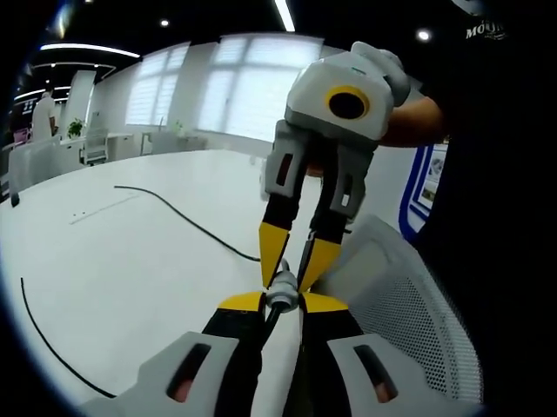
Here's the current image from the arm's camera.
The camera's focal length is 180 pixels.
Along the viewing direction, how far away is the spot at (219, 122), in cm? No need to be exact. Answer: I'd say 255 centimeters.
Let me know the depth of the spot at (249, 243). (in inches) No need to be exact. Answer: Depth: 17 inches.
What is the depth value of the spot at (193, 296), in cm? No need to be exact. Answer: It's 24 centimeters away.
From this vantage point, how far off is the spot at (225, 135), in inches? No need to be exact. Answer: Maybe 102 inches.
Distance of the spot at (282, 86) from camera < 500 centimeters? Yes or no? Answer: yes
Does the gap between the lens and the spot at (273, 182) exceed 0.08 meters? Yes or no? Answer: yes
